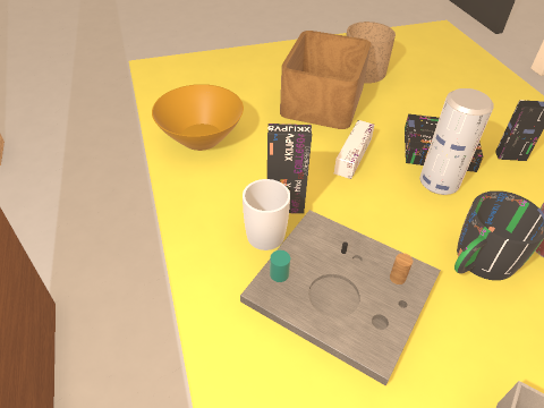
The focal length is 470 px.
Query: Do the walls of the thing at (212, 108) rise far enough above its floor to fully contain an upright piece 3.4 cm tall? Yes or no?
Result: yes
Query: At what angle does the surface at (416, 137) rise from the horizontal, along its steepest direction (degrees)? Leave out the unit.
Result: 1
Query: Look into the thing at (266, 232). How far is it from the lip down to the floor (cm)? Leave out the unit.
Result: 6.6
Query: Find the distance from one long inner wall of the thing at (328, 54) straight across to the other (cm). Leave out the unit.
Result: 10.2
